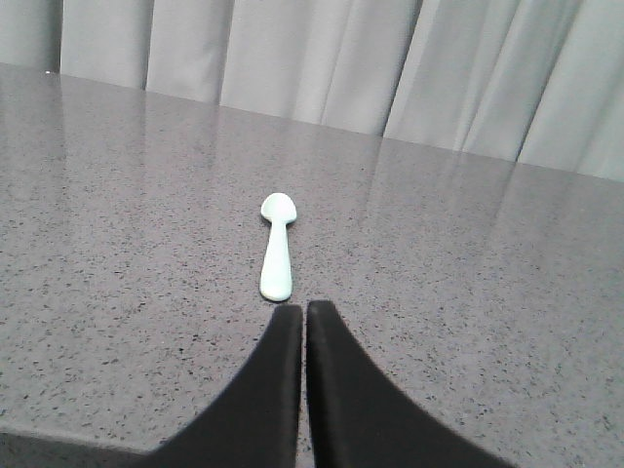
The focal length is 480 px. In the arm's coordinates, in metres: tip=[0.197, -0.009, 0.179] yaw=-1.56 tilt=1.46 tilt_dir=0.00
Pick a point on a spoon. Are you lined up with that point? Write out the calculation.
Spoon: at (278, 249)
Where the gripper would land, going straight down: below the picture
Gap right in the picture ~ 0.003 m
Gap up in the picture ~ 0.218 m
Picture right, in the arm's axes = (cos(yaw), sin(yaw)) = (cos(-1.56), sin(-1.56)) = (0.011, -1.000)
Picture up, in the arm's axes = (-sin(yaw), cos(yaw)) = (1.000, 0.011)
Move = gap right * picture right + gap up * picture up = 0.003 * (0.011, -1.000) + 0.218 * (1.000, 0.011) = (0.218, -0.001) m
Goal = tip + move = (0.197, -0.009) + (0.218, -0.001) = (0.415, -0.010) m
Length of the move = sqrt(0.218**2 + (-0.001)**2) = 0.218 m
Lined up (within 0.02 m)? 0.218 >= 0.02, so no
